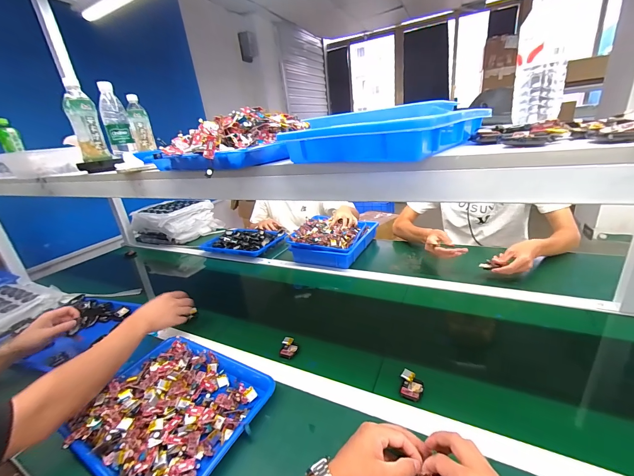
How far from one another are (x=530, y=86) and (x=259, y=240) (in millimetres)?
939

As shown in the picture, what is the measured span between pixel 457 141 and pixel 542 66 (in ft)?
0.844

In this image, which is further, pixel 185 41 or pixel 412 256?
pixel 185 41

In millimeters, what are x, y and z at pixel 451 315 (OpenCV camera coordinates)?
(563, 323, 1180)

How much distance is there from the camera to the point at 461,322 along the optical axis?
1153mm

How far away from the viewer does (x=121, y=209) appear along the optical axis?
4.244 feet

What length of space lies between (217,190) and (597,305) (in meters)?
0.899

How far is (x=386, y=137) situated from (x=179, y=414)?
0.553 m

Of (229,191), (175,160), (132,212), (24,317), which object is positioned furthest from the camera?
(132,212)

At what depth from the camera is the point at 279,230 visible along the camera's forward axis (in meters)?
1.281

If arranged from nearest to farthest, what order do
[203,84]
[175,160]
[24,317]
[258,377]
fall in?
[175,160] < [258,377] < [24,317] < [203,84]

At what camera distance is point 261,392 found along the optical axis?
0.523m

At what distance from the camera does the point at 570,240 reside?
2.766ft

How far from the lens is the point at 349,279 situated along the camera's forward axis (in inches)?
48.81

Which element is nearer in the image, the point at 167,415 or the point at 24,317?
the point at 167,415

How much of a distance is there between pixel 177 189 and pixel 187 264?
34.46 inches

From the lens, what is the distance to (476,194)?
1.075ft

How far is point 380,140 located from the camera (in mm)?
307

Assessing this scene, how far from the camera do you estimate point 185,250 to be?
3.993 ft

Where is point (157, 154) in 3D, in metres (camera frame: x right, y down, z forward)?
(-0.229, -0.120, 0.405)

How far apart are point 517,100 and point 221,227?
132.0cm

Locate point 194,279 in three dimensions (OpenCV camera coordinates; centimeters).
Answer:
(-78.7, 27.0, 181.3)

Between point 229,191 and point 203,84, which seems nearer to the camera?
point 229,191
